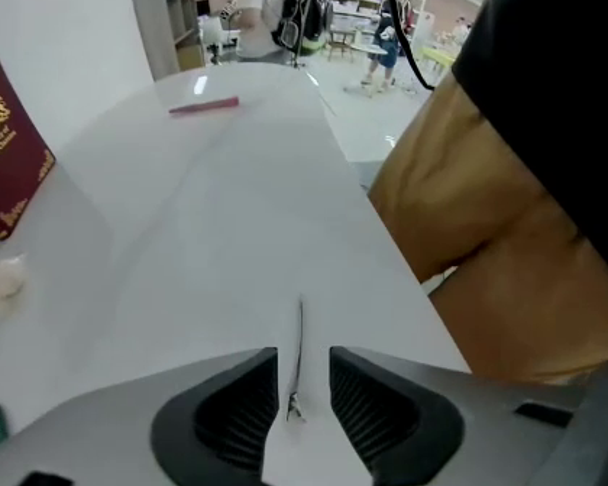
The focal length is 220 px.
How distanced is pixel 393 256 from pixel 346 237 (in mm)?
46

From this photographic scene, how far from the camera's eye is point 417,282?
17.9 cm

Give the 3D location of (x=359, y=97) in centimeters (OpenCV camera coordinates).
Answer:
(65.6, -171.3, 226.2)

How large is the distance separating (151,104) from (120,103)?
110 millimetres

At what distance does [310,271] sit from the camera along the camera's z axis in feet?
0.583

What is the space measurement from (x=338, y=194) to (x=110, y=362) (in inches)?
9.95

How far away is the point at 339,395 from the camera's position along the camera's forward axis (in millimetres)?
91

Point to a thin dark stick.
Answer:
(301, 320)

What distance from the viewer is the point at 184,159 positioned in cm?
24.2

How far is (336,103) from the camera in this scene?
2128 millimetres

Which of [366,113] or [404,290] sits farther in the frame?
[366,113]

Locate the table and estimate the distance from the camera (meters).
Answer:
(229,193), 0.217 meters

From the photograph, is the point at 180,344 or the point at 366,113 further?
the point at 366,113

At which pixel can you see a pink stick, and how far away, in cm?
(201,106), 32.1 cm

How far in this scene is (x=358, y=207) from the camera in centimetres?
22.0

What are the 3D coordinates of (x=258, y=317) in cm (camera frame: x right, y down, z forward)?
(-3.3, 5.5, 15.3)

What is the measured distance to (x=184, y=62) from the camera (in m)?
1.045

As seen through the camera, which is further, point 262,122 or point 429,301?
point 262,122

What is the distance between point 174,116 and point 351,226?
0.341m

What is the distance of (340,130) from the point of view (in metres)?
1.840
